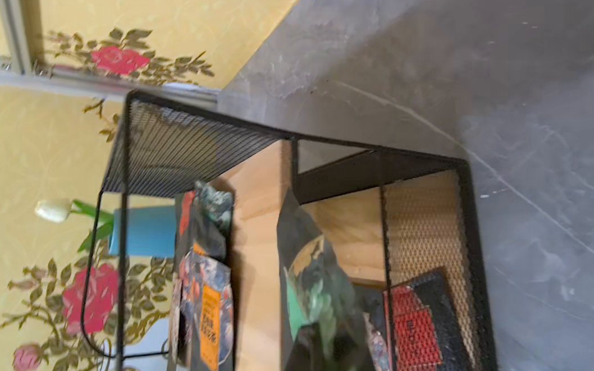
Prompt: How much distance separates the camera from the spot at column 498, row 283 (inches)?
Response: 10.9in

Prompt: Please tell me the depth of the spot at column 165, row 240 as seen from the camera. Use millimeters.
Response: 703mm

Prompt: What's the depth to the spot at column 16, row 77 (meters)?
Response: 0.795m

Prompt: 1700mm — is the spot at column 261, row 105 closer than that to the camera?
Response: yes

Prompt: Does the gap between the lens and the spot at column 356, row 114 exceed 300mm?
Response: yes

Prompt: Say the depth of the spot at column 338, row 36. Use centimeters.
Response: 47.9cm

